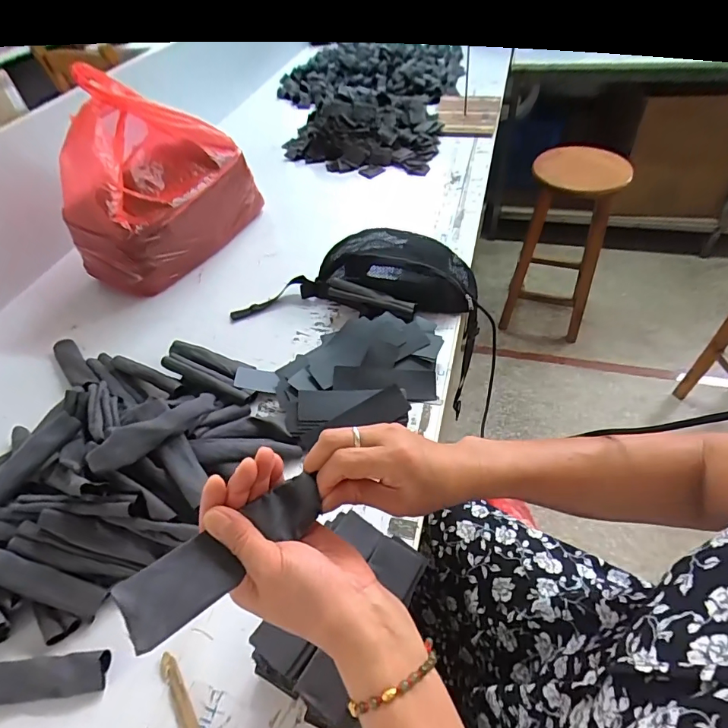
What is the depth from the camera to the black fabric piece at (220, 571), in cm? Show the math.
Edge pixels: (124, 622), (321, 498)
True size parallel to the image plane ≈ 15.7 cm
Size in the image = √((321 − 124)² + (622 − 498)²) = 233 px
Focal length ≈ 440 px
Distance = focal length × true size ÷ size in the image = 440 × 15.7 ÷ 233 = 29.6 cm
